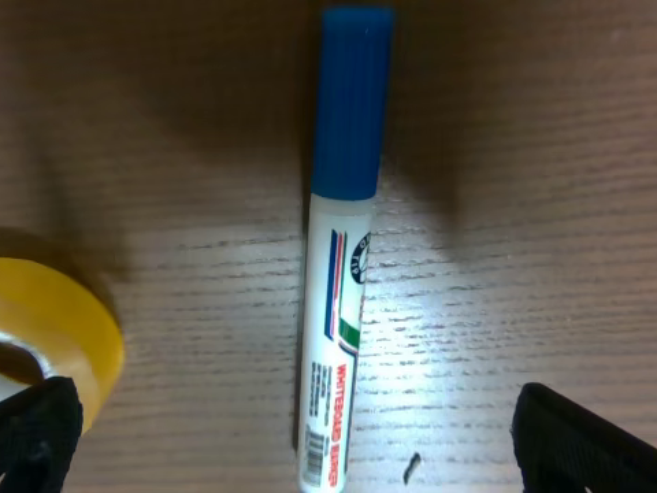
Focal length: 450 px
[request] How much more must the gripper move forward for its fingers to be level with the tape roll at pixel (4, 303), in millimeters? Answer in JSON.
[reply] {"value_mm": 19}
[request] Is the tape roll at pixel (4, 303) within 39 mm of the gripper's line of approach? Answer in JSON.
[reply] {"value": false}
